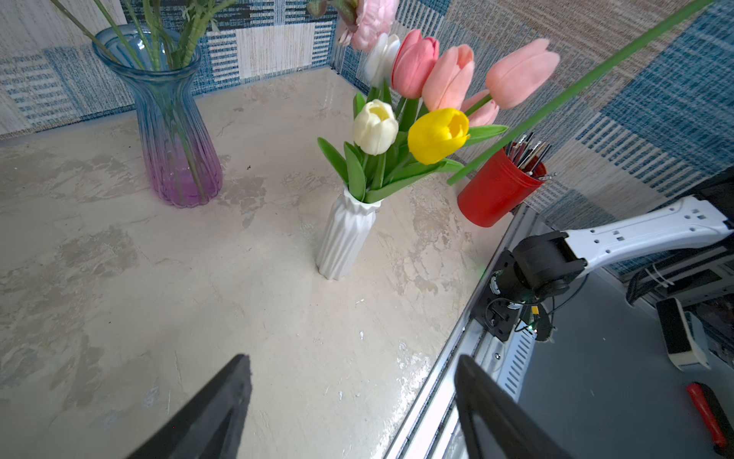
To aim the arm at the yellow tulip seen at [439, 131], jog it 2.3 inches right and 2.4 inches up.
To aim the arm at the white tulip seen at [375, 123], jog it 0.6 inches right and 2.5 inches up.
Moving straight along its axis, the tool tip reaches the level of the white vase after 8.6 inches.
